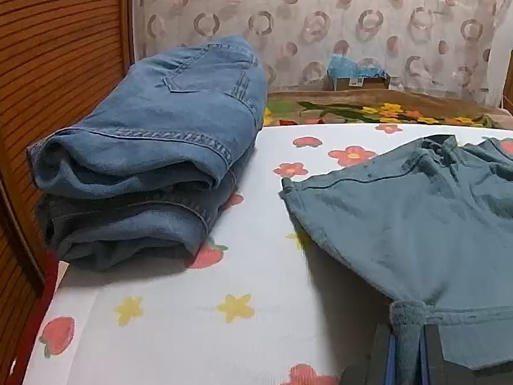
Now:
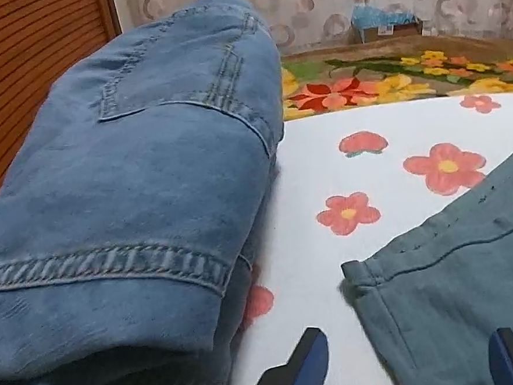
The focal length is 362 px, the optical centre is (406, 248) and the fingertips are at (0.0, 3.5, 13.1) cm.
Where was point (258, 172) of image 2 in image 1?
[250, 131]
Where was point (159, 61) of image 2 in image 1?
[200, 71]
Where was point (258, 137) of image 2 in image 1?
[253, 116]
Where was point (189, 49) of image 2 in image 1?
[219, 68]
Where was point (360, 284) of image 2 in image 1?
[288, 187]
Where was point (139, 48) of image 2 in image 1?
[187, 60]
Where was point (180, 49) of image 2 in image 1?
[213, 67]
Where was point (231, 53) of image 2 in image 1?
[243, 75]
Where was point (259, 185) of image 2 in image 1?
[250, 137]
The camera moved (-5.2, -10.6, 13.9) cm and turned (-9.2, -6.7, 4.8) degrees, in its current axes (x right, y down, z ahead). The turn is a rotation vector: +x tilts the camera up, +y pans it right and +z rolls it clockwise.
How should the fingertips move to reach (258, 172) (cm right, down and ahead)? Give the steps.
In image 1: (250, 131)
Lens distortion: too large to triangulate
Estimated depth ≈ 13.8 cm
Right of the camera ≈ -6.1 cm
Down from the camera ≈ -3.1 cm
From the fingertips = (right, down, depth) − fingertips = (-6.1, -3.1, 13.8) − (0.0, 3.5, 13.1) = (-6.1, -6.6, 0.7) cm
Is that point where the fingertips would close? no
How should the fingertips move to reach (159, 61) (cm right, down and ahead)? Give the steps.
In image 1: (200, 71)
Lens distortion: too large to triangulate
Estimated depth ≈ 15.6 cm
Right of the camera ≈ -14.7 cm
Down from the camera ≈ -11.1 cm
From the fingertips = (right, down, depth) − fingertips = (-14.7, -11.1, 15.6) − (0.0, 3.5, 13.1) = (-14.7, -14.6, 2.5) cm
Is that point where the fingertips would close? no
